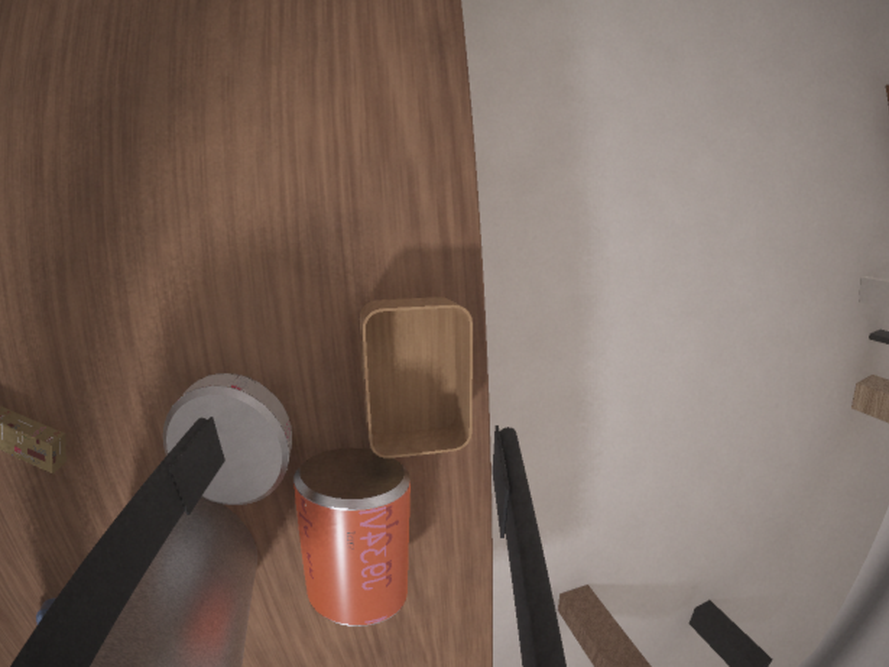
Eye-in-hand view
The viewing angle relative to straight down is 18°.
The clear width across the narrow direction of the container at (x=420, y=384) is 6.2 centimeters.
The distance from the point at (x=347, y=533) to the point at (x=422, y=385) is 11.3 centimeters.
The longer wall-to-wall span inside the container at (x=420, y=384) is 9.2 centimeters.
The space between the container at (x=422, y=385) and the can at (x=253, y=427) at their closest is 5.2 centimeters.
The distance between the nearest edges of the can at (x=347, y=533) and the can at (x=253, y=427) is 0.6 centimeters.
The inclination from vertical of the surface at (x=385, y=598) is 62°.
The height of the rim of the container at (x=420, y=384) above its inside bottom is 3.4 centimeters.
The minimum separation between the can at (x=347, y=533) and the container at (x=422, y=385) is 0.8 centimeters.
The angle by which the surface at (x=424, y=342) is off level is 0°.
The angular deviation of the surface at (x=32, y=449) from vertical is 90°.
